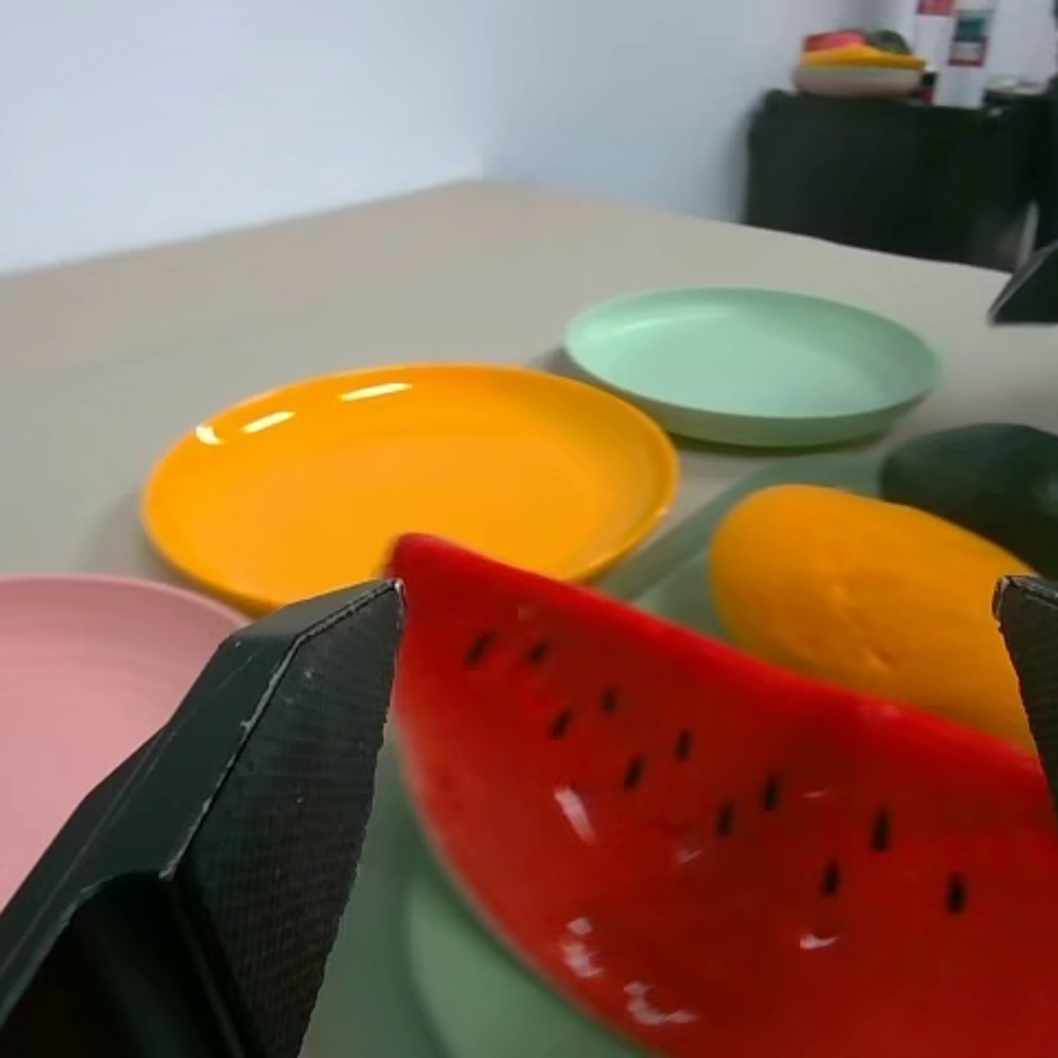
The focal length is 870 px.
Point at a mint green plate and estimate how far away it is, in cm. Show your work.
Position in the image: (735, 364)
Opposite edges: (571, 359), (938, 375)
Apparent size = sqrt((938 - 571)^2 + (375 - 359)^2) = 367 px
Real size ≈ 19.0 cm
Distance = focal length * real size / apparent size = 870 * 19.0 / 367 = 45.0 cm
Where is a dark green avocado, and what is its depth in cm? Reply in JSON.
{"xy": [1012, 483], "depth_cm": 27.0}
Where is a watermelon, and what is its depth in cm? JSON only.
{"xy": [752, 860], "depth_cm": 14.6}
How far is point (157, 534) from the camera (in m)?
0.29
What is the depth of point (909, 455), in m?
0.30
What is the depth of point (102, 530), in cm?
33.6
